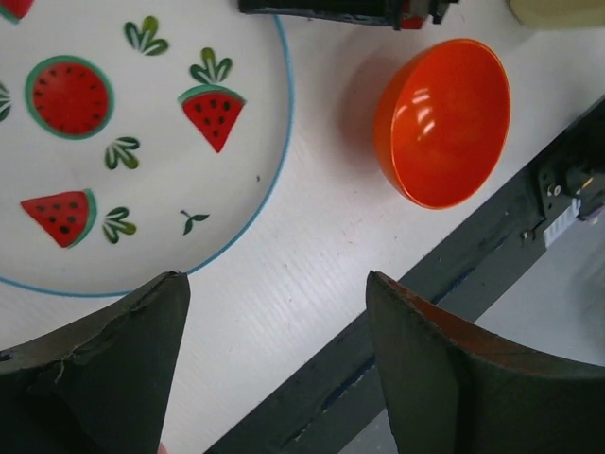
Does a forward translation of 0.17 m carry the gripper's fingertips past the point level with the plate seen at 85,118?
yes
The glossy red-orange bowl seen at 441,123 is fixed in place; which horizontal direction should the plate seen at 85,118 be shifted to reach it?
right
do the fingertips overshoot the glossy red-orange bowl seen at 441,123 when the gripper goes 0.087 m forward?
no
